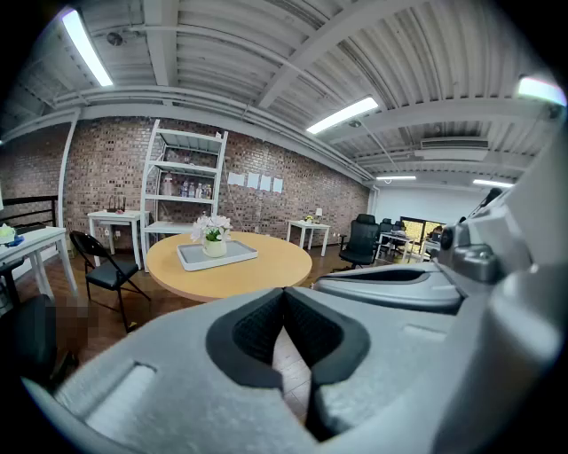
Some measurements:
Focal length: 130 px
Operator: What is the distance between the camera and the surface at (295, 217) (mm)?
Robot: 3177 millimetres.
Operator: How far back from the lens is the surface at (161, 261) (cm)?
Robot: 47.0 centimetres.
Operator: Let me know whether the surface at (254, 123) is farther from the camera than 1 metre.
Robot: Yes.
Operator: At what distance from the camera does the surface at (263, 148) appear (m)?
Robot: 2.456 metres.
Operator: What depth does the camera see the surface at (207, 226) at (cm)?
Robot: 53.6 centimetres.
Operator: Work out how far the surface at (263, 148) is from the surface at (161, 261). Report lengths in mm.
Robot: 2619 millimetres.
